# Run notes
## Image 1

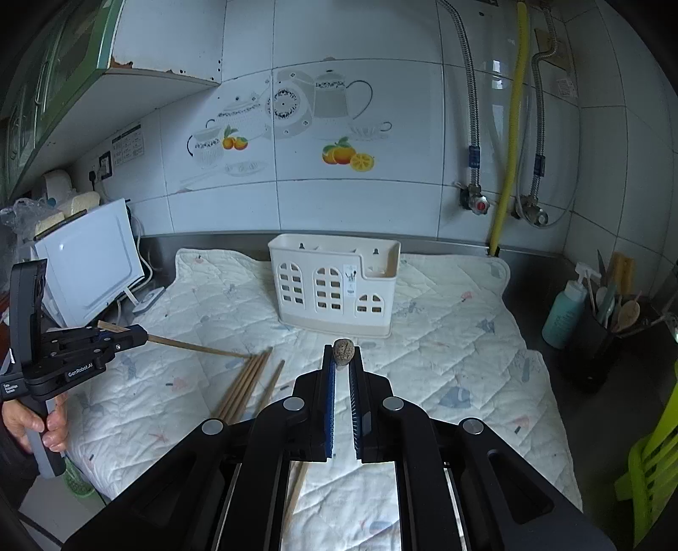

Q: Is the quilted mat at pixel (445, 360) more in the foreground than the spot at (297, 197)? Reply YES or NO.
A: YES.
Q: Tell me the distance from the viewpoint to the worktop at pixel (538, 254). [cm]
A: Approx. 43.7 centimetres.
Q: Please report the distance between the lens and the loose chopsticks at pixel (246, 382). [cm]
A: Approx. 32.5 centimetres.
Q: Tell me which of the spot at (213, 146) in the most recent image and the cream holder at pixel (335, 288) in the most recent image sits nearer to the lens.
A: The cream holder at pixel (335, 288) in the most recent image.
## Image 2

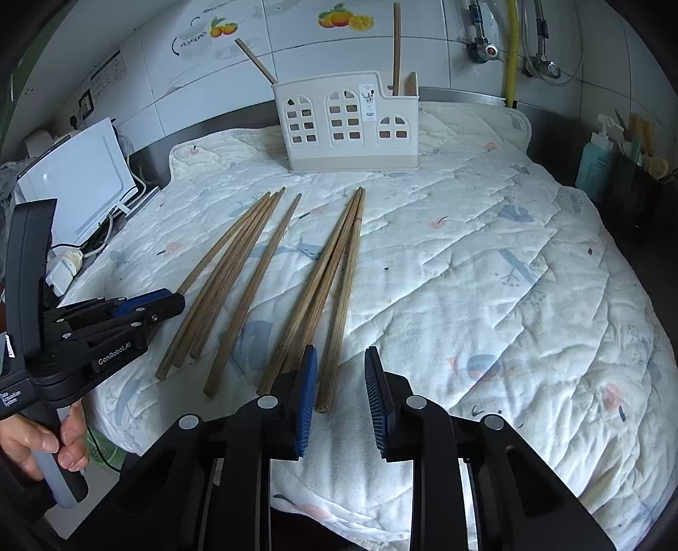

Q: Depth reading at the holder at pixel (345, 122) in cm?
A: Approx. 29.1 centimetres.
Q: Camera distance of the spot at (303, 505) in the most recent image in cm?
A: Approx. 9.7 centimetres.
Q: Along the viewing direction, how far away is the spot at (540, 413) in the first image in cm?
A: Approx. 24.4 centimetres.
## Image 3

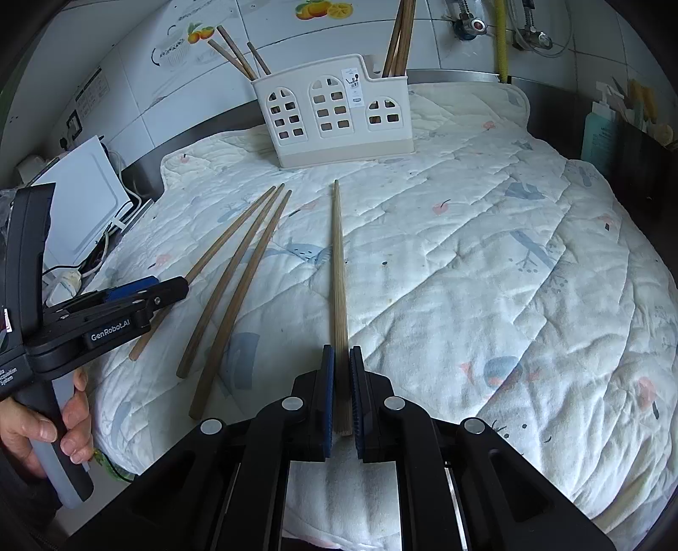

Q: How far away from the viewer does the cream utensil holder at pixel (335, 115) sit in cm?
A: Approx. 26.9 centimetres.
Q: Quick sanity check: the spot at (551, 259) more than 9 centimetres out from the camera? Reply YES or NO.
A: YES.
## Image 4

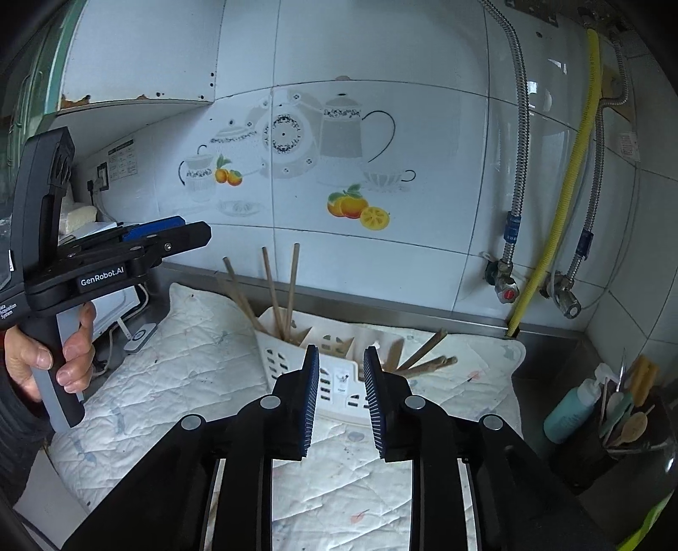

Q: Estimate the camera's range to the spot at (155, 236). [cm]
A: Approx. 13.1 centimetres.
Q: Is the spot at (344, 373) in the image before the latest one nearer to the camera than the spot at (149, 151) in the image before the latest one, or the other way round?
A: The spot at (344, 373) in the image before the latest one.
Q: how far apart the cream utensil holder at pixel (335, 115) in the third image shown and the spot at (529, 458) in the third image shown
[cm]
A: Approx. 35.7 centimetres.
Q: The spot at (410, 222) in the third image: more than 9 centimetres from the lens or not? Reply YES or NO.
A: YES.
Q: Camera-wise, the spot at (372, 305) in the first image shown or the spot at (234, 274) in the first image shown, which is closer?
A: The spot at (372, 305) in the first image shown.
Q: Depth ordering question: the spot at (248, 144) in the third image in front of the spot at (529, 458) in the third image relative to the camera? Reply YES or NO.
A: NO.
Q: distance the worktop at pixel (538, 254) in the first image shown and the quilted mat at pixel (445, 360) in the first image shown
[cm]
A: Approx. 33.7 centimetres.
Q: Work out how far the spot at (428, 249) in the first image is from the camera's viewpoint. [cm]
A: Approx. 48.8 centimetres.
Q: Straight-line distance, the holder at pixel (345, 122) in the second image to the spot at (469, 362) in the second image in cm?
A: Approx. 31.0 centimetres.
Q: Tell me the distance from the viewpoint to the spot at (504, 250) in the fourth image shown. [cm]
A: Approx. 32.7 centimetres.
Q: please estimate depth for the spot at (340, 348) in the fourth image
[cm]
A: Approx. 36.6 centimetres.
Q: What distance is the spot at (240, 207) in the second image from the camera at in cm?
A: Approx. 30.4 centimetres.
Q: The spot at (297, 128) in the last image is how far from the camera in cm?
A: Approx. 34.9 centimetres.
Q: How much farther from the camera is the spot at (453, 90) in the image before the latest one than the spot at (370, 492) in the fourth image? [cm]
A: 5.7 centimetres.
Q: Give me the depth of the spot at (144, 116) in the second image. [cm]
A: Approx. 42.0 centimetres.
